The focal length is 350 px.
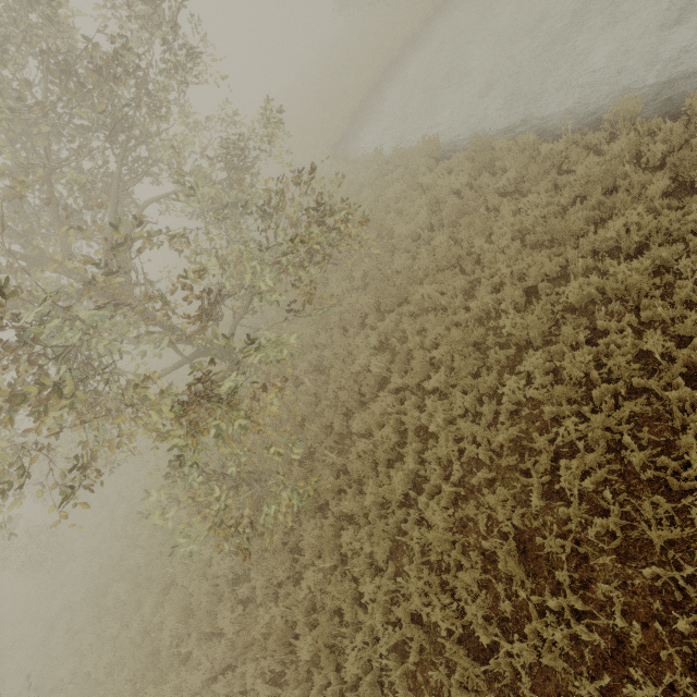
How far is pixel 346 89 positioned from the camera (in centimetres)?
2295

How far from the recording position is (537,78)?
10961mm

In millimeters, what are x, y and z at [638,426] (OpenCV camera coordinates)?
(4223, 1133, 5070)

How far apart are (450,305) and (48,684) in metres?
17.5

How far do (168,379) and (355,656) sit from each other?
1549cm

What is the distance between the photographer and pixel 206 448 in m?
4.66

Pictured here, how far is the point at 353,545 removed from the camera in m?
6.80

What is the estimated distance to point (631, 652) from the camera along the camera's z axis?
4.12 m

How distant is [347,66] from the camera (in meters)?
24.4

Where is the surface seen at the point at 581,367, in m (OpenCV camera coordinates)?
(3.90, 0.32, 5.85)

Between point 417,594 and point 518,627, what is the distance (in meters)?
1.56

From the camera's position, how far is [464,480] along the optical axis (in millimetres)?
6309

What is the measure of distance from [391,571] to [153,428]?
187 inches

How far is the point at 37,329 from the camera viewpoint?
3418mm

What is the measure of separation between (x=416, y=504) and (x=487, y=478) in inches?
57.4

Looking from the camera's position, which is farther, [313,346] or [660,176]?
[313,346]

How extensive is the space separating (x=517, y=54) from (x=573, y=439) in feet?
45.5

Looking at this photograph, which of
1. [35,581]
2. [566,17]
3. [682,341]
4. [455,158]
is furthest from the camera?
[35,581]

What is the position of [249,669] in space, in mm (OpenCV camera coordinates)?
(-1970, 6410, 6965)

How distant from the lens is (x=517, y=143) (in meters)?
9.27

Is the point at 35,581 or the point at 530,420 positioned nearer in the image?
the point at 530,420

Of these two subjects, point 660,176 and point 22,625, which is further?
point 22,625

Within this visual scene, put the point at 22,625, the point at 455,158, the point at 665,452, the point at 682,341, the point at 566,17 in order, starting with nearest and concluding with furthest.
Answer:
the point at 665,452
the point at 682,341
the point at 455,158
the point at 566,17
the point at 22,625
